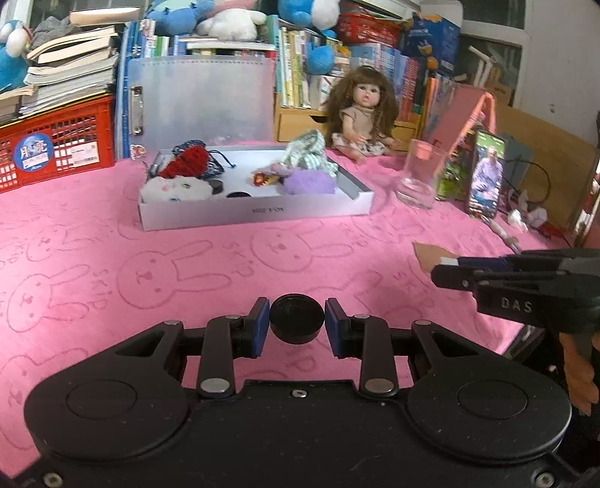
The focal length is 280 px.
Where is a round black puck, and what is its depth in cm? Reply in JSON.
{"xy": [296, 318], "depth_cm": 15.2}
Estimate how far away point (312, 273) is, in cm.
26.1
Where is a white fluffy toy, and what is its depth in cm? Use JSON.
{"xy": [176, 187], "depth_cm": 28.9}
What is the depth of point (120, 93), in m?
0.404
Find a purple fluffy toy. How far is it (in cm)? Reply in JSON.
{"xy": [308, 182], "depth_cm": 36.4}
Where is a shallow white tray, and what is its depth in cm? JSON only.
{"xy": [259, 216], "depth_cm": 31.9}
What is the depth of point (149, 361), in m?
0.064
